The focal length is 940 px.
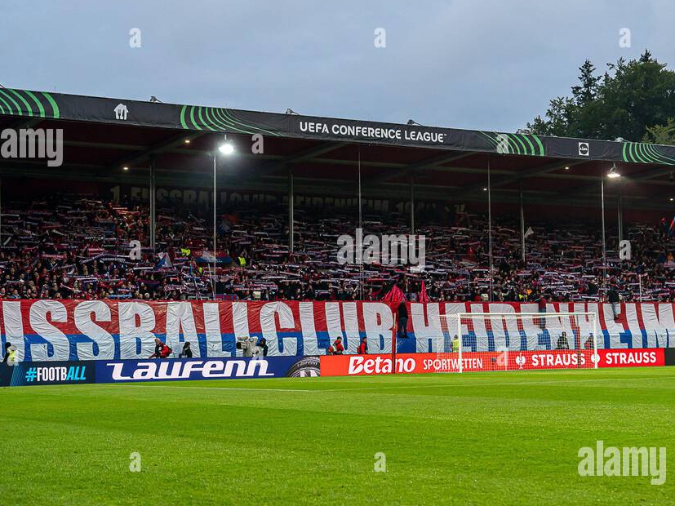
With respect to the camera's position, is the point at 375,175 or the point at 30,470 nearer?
the point at 30,470

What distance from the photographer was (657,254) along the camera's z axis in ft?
170

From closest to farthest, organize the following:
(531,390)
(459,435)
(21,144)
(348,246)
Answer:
(459,435)
(531,390)
(21,144)
(348,246)

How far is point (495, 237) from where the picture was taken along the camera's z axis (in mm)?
49916

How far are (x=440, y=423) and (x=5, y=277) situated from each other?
27.0 meters

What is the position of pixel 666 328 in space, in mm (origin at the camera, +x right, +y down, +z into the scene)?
(15032, 3442, 42245)

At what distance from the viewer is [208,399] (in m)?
19.3

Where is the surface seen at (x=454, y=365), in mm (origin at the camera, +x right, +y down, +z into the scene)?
(4591, 4413, 36684)

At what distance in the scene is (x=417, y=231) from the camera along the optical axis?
4816 cm

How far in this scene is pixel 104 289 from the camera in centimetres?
3655

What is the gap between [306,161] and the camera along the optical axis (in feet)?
141

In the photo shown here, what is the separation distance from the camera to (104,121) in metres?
34.8

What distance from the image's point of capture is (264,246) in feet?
145

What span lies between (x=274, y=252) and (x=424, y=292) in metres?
8.87

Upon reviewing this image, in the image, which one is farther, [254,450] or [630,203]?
[630,203]

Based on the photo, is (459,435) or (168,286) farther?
(168,286)

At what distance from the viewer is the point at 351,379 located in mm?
29241

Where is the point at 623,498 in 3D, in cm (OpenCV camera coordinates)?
(207, 177, 666)

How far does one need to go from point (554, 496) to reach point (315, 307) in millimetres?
31083

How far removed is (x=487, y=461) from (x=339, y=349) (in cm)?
2773

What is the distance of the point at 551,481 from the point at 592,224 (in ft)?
159

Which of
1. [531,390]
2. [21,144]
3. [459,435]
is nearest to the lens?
[459,435]

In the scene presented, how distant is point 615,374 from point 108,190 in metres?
26.1
